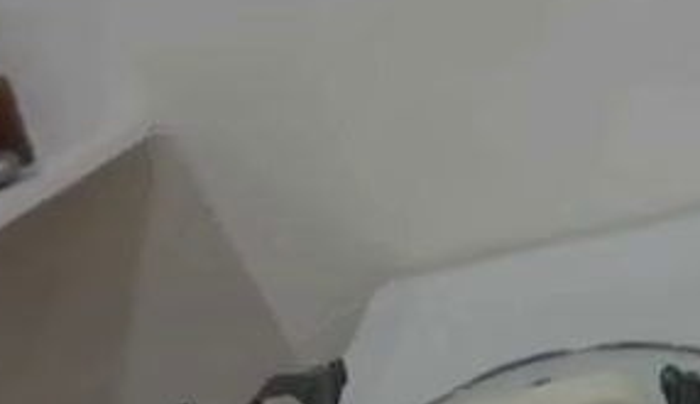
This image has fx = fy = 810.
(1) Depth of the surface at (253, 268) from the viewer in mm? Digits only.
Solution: 768
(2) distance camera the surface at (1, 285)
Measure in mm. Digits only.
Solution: 857
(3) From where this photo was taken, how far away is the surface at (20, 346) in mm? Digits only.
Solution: 879
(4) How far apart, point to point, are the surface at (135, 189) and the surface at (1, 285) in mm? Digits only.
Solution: 192
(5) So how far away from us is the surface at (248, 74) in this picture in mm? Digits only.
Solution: 702
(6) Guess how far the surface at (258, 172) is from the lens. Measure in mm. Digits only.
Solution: 732
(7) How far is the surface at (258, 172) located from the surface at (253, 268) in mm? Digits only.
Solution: 94
